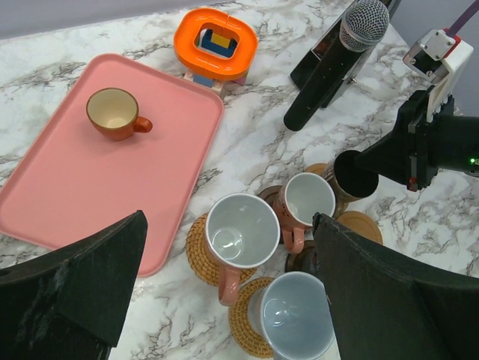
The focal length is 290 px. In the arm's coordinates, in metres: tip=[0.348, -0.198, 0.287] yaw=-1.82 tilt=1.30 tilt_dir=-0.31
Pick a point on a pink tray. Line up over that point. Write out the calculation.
Pink tray: pixel (78, 180)
Spot straight below the gripper: (188, 278)
Error right in the picture ≈ -0.158 m
Error up in the picture ≈ 0.121 m
Picture right, in the arm's axes = (cos(yaw), sin(yaw)) = (cos(-1.82), sin(-1.82)) = (-0.247, -0.969)
Picture up, in the arm's axes = (-sin(yaw), cos(yaw)) = (0.969, -0.247)
Move = error right * picture right + error up * picture up = -0.158 * (-0.247, -0.969) + 0.121 * (0.969, -0.247) = (0.156, 0.123) m
New position = tip + move = (0.348, -0.198) + (0.156, 0.123) = (0.504, -0.075) m
Length of the move = sqrt(0.156^2 + 0.123^2) = 0.199 m
Lined up before the move (within 0.02 m)? 0.199 >= 0.02, so no
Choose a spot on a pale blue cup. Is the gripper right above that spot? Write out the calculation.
Pale blue cup: pixel (288, 311)
Spot straight below the gripper: (188, 278)
Error right in the picture ≈ 0.122 m
Error up in the picture ≈ -0.040 m
Picture right, in the arm's axes = (cos(yaw), sin(yaw)) = (cos(-1.82), sin(-1.82)) = (-0.247, -0.969)
Picture up, in the arm's axes = (-sin(yaw), cos(yaw)) = (0.969, -0.247)
Move = error right * picture right + error up * picture up = 0.122 * (-0.247, -0.969) + (-0.040) * (0.969, -0.247) = (-0.069, -0.108) m
New position = tip + move = (0.348, -0.198) + (-0.069, -0.108) = (0.279, -0.306) m
Length of the move = sqrt((-0.069)^2 + (-0.108)^2) = 0.128 m
Lined up (within 0.02 m)? 0.128 >= 0.02, so no
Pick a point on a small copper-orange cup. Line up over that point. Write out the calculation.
Small copper-orange cup: pixel (112, 108)
Spot straight below the gripper: (188, 278)
Error right in the picture ≈ -0.121 m
Error up in the picture ≈ 0.204 m
Picture right, in the arm's axes = (cos(yaw), sin(yaw)) = (cos(-1.82), sin(-1.82)) = (-0.247, -0.969)
Picture up, in the arm's axes = (-sin(yaw), cos(yaw)) = (0.969, -0.247)
Move = error right * picture right + error up * picture up = -0.121 * (-0.247, -0.969) + 0.204 * (0.969, -0.247) = (0.228, 0.067) m
New position = tip + move = (0.348, -0.198) + (0.228, 0.067) = (0.576, -0.131) m
Length of the move = sqrt(0.228^2 + 0.067^2) = 0.238 m
Lined up before the move (within 0.02 m)? 0.238 >= 0.02, so no
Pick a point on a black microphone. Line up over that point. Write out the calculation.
Black microphone: pixel (364, 22)
Spot straight below the gripper: (188, 278)
Error right in the picture ≈ 0.153 m
Error up in the picture ≈ 0.245 m
Picture right, in the arm's axes = (cos(yaw), sin(yaw)) = (cos(-1.82), sin(-1.82)) = (-0.247, -0.969)
Picture up, in the arm's axes = (-sin(yaw), cos(yaw)) = (0.969, -0.247)
Move = error right * picture right + error up * picture up = 0.153 * (-0.247, -0.969) + 0.245 * (0.969, -0.247) = (0.200, -0.209) m
New position = tip + move = (0.348, -0.198) + (0.200, -0.209) = (0.548, -0.407) m
Length of the move = sqrt(0.200^2 + (-0.209)^2) = 0.289 m
Lined up before the move (within 0.02 m)? 0.289 >= 0.02, so no
